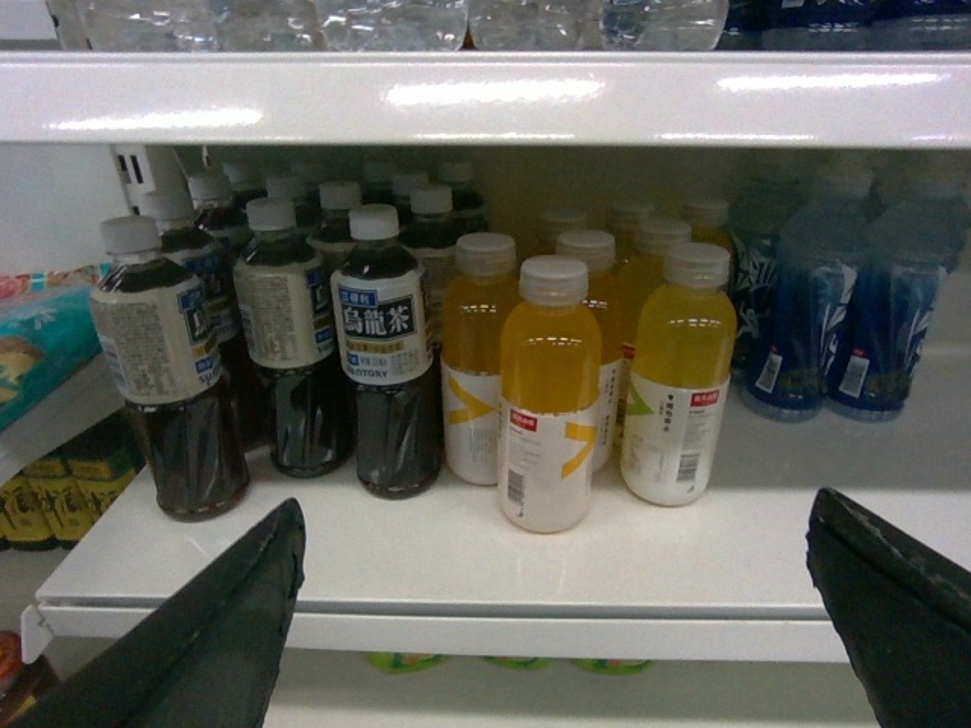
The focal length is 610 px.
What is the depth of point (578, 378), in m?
0.36
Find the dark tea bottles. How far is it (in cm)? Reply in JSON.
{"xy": [386, 370], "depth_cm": 39.7}
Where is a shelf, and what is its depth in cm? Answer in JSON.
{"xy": [486, 94], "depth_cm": 22.2}
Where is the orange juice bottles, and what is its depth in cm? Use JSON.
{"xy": [549, 396], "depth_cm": 36.6}
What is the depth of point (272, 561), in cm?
8.5
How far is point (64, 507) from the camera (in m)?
0.70
